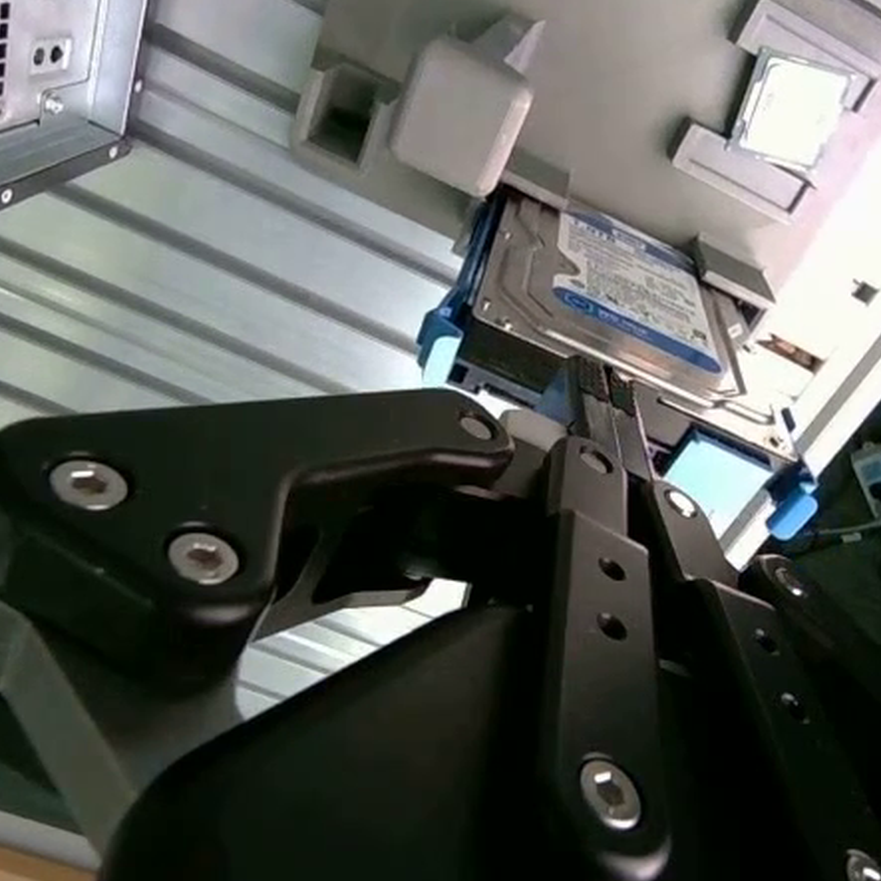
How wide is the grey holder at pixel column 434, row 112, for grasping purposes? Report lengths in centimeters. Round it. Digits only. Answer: 3
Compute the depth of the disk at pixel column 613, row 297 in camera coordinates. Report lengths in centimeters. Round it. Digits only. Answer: 26
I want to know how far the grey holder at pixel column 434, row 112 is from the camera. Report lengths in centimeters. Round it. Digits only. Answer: 19
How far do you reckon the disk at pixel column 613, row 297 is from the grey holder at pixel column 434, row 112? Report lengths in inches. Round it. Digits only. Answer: 4
